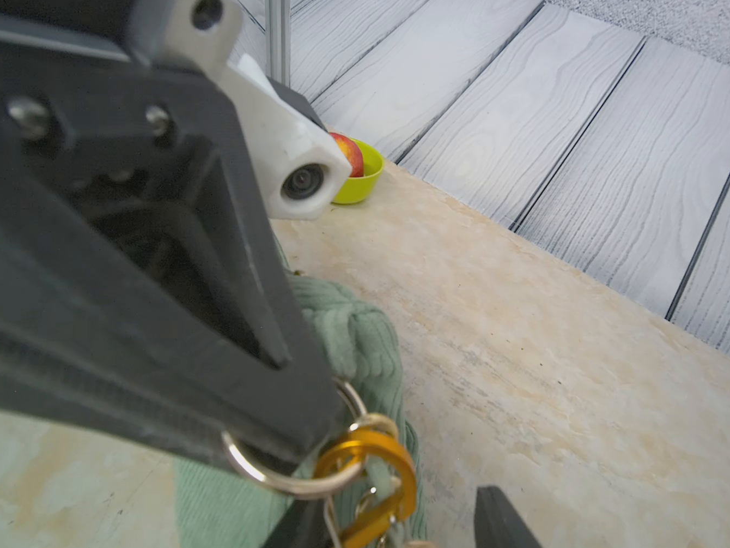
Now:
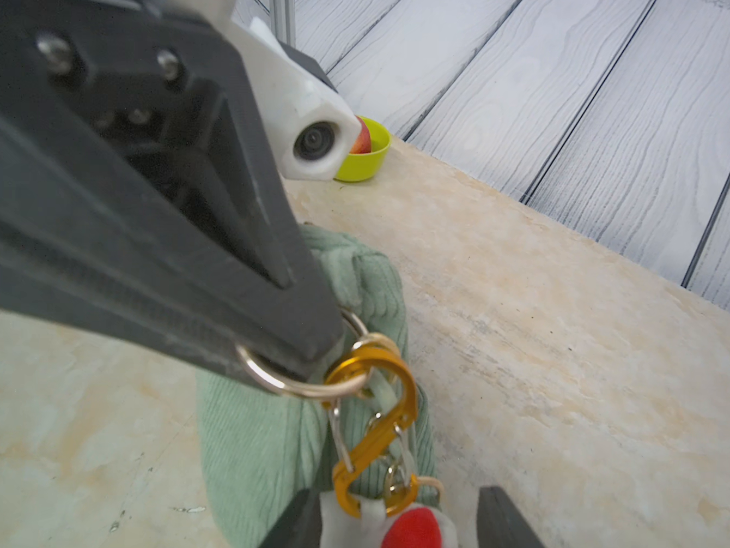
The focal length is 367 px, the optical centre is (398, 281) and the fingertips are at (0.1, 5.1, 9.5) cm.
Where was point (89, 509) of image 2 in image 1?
out of view
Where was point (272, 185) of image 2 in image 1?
[265, 247]
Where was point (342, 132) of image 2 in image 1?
[332, 173]
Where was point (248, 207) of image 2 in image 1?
[238, 271]
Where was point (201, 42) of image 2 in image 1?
[194, 94]
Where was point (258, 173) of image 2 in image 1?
[251, 236]
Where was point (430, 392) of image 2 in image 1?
[419, 427]
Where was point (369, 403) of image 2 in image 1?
[363, 480]
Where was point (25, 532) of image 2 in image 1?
out of view
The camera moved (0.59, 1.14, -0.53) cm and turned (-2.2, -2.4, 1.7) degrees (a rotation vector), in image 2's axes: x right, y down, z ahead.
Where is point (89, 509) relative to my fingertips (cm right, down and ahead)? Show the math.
In image 1: out of view, so can't triangulate
Depth ≈ 20.9 cm
Right of the camera ≈ -17.7 cm
Down from the camera ≈ 12.0 cm
From the fingertips = (right, down, depth) - fingertips = (-17.7, 12.0, 20.9) - (0.1, 5.1, 9.5) = (-17.8, 6.9, 11.4) cm
Would the fingertips close on that exact spot? no
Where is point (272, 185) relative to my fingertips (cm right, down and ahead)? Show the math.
In image 1: (265, 247)
Lens distortion: small, but non-square pixels can throw off triangulation
Depth ≈ 8.5 cm
Right of the camera = (x - centre x) · depth / focal length = (272 - 398) · 8.5 / 367 = -2.9 cm
Down from the camera = (y - centre y) · depth / focal length = (185 - 281) · 8.5 / 367 = -2.2 cm
From the fingertips = (right, down, depth) - fingertips = (-2.9, -2.2, 8.5) - (0.1, 5.1, 9.5) = (-3.0, -7.3, -1.0) cm
Would the fingertips close on that exact spot? no
